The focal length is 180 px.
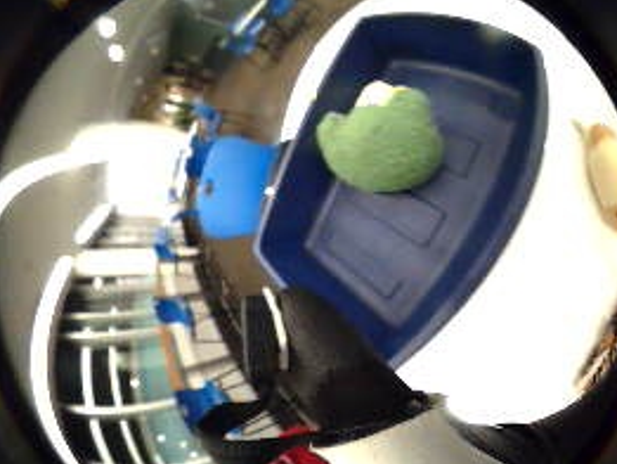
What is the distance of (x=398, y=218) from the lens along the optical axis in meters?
0.223

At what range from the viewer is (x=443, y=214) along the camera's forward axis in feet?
0.616

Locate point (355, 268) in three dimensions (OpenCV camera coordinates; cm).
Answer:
(6.7, 5.2, 25.4)

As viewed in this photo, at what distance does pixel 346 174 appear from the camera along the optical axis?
0.664 ft

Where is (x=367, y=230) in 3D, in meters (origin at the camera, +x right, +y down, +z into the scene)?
(0.082, -0.001, 0.248)

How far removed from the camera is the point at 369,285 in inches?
9.39

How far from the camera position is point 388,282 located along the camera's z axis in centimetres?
22.3

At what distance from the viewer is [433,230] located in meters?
0.194

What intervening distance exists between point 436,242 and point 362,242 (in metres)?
0.095

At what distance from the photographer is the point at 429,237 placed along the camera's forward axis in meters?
0.197

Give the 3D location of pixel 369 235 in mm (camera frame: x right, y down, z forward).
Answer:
(84, 5, 245)

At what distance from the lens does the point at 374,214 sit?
0.243 metres

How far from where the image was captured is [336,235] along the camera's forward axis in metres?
0.278
